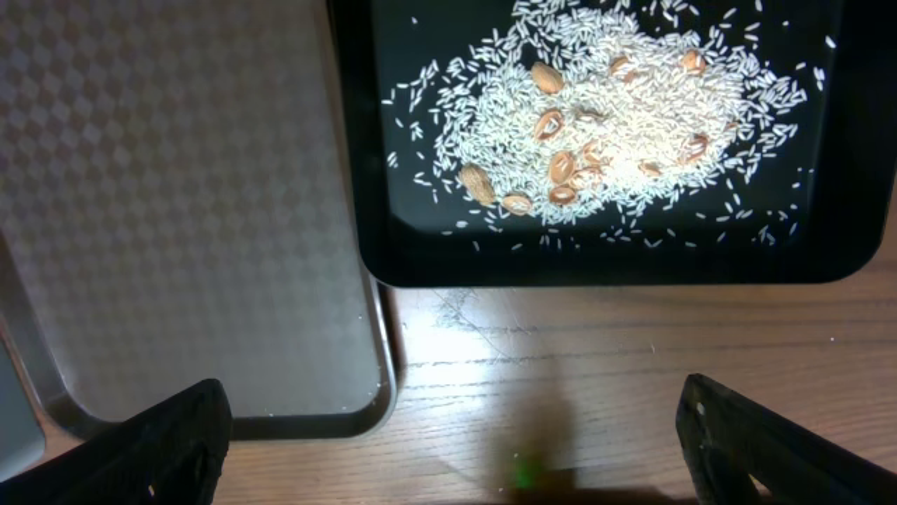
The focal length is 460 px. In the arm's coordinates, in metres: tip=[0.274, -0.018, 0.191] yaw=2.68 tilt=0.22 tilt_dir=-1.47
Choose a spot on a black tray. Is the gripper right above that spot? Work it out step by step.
Black tray: pixel (422, 239)
Going straight down, the gripper lands at: (483, 228)
Error right in the image ≈ -0.039 m
Error up in the image ≈ -0.008 m
Image right, in the arm's axes = (cos(yaw), sin(yaw)) = (cos(2.68), sin(2.68)) = (-0.895, 0.445)
Image up, in the arm's axes = (-sin(yaw), cos(yaw)) = (-0.445, -0.895)
Move = error right · image right + error up · image up = -0.039 · (-0.895, 0.445) + (-0.008) · (-0.445, -0.895) = (0.038, -0.010) m
Goal = tip + move = (0.274, -0.018) + (0.038, -0.010) = (0.312, -0.028) m
Distance to move = √(0.038² + (-0.010)²) = 0.039 m
Lined up (within 0.02 m)? 0.039 ≥ 0.02, so no
